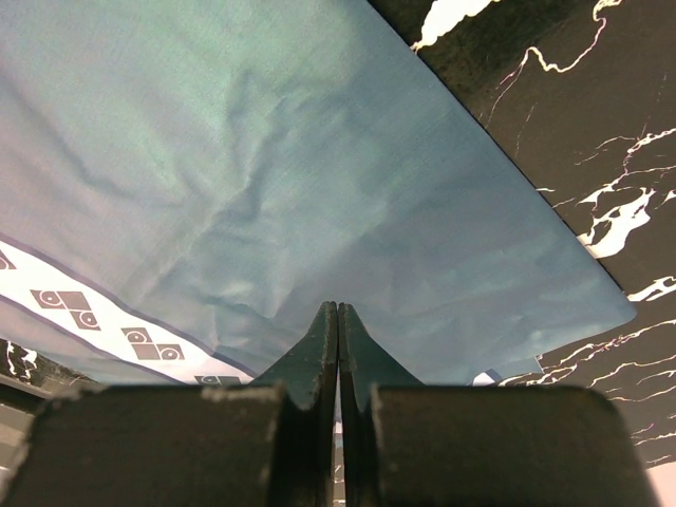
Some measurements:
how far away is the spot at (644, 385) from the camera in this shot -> 26.9 centimeters
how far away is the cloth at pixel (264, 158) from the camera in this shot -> 17.4 centimeters
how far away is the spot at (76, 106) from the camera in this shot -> 16.4 centimeters
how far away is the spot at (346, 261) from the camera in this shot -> 20.8 centimeters
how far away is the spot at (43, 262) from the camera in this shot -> 21.9 centimeters
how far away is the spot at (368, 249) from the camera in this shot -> 20.3 centimeters
